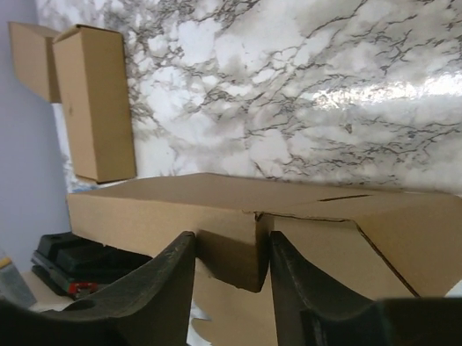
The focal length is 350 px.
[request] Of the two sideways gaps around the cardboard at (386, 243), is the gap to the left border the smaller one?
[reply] no
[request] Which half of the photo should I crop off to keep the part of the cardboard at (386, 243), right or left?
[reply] left
